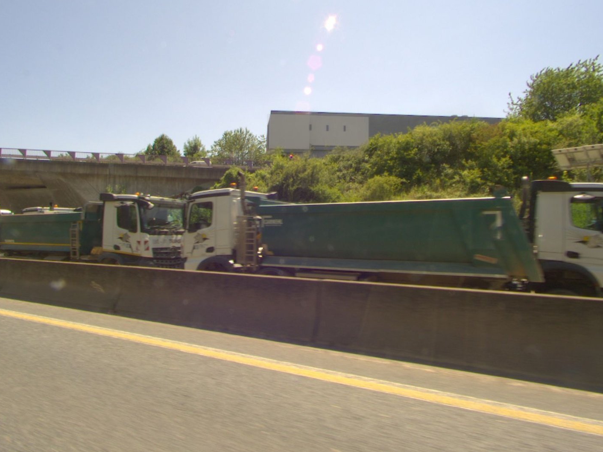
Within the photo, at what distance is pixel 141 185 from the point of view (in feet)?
143

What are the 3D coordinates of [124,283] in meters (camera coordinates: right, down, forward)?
(-3.27, 1.02, 7.49)

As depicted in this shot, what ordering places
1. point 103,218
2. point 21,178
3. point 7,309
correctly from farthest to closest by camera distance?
1. point 21,178
2. point 103,218
3. point 7,309

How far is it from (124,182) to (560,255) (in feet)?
137

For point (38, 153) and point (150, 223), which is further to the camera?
point (38, 153)

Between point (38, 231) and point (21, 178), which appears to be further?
point (21, 178)

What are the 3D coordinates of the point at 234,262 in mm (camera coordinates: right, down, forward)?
(-1862, 978, 11475)

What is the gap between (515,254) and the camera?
8.14 m

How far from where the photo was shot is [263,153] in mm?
61576

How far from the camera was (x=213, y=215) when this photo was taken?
11212 mm

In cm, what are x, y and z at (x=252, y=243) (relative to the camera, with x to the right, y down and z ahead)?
(-130, 44, 1085)

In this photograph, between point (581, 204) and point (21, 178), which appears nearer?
point (581, 204)

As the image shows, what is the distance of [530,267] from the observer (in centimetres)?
803

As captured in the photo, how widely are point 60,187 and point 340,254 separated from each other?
43324mm

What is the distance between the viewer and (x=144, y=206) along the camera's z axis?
560 inches

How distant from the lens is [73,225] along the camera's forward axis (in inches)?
531

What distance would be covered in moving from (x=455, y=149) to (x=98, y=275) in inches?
1351

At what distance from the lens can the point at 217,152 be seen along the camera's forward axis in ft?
192

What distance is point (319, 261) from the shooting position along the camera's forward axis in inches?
390

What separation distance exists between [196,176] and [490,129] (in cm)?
2772

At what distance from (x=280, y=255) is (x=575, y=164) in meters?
18.7

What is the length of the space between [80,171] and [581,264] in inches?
1713

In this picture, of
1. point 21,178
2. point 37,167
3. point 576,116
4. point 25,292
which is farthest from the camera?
point 21,178
